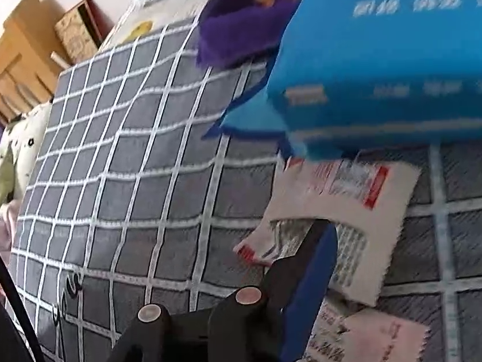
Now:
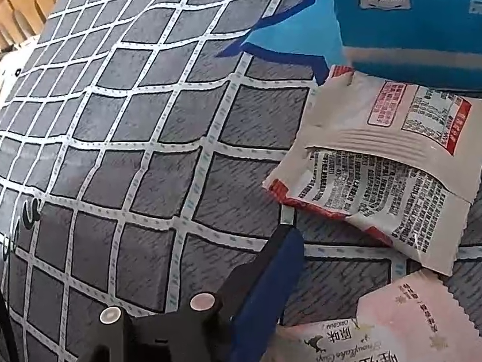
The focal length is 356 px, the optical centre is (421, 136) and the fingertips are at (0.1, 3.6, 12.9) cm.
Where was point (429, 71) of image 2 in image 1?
[366, 139]
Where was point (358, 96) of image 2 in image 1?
[301, 174]
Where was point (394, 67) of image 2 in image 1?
[338, 139]
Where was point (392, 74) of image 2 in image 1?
[338, 144]
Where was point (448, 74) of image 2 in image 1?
[382, 138]
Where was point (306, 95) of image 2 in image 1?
[274, 170]
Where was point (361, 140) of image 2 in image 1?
[304, 208]
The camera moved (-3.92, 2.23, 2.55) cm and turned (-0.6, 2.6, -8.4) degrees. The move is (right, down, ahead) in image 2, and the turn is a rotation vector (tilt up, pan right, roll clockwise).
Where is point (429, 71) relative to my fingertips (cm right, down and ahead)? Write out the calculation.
Match in image 1: (366, 139)
Lens distortion: small
Without the rotation = (366, 139) rotated by (0.6, -2.6, 8.4) degrees = (350, 126)
Shift in x = 350 − 429 = -79 px
Pixels from centre = 350 − 421 = -71 px
Depth = (focal length × move right − pixels from centre × move ahead) ÷ shift = (356 × (-3.92) − (-71) × 2.55) ÷ (-79) = (-1395.52 − (-181.05)) ÷ (-79) = -1214.47 ÷ (-79) = 15.4 cm
Right of the camera = (x − centre x) × depth ÷ focal length = (429 − 421) × 15.4 ÷ 356 = 0.3 cm
Down from the camera = (y − centre y) × depth ÷ focal length = (71 − 136) × 15.4 ÷ 356 = -2.8 cm
From the fingertips = (right, down, depth) − fingertips = (0.3, -2.8, 15.4) − (0.1, 3.6, 12.9) = (0.2, -6.4, 2.5) cm
Would closing now pinch that exact spot? no
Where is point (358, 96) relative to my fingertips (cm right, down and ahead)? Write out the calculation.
Match in image 1: (301, 174)
Lens distortion: small
Without the rotation = (301, 174) rotated by (0.6, -2.6, 8.4) degrees = (279, 151)
Shift in x = 279 − 358 = -79 px
Pixels from centre = 279 − 421 = -142 px
Depth = (focal length × move right − pixels from centre × move ahead) ÷ shift = (356 × (-3.92) − (-142) × 2.55) ÷ (-79) = (-1395.52 − (-362.1)) ÷ (-79) = -1033.42 ÷ (-79) = 13.1 cm
Right of the camera = (x − centre x) × depth ÷ focal length = (358 − 421) × 13.1 ÷ 356 = -2.3 cm
Down from the camera = (y − centre y) × depth ÷ focal length = (96 − 136) × 13.1 ÷ 356 = -1.5 cm
From the fingertips = (right, down, depth) − fingertips = (-2.3, -1.5, 13.1) − (0.1, 3.6, 12.9) = (-2.4, -5.1, 0.2) cm
Would closing now pinch that exact spot? no
